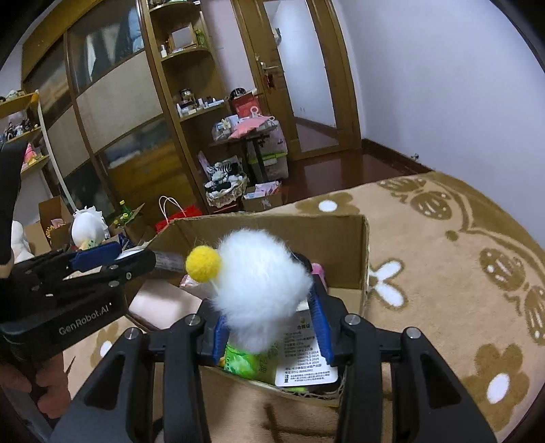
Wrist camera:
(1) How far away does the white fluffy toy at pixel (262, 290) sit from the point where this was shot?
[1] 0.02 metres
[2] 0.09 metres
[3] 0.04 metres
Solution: 2
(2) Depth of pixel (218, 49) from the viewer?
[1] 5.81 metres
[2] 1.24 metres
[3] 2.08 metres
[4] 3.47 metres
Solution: 2
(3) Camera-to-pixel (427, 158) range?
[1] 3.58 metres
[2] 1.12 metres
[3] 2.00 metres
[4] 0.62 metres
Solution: 2
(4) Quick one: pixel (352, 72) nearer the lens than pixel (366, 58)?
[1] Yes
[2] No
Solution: 2
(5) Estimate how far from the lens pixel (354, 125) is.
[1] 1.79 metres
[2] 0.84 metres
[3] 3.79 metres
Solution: 1
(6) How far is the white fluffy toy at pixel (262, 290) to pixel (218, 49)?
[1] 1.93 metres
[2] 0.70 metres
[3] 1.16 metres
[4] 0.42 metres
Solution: 1
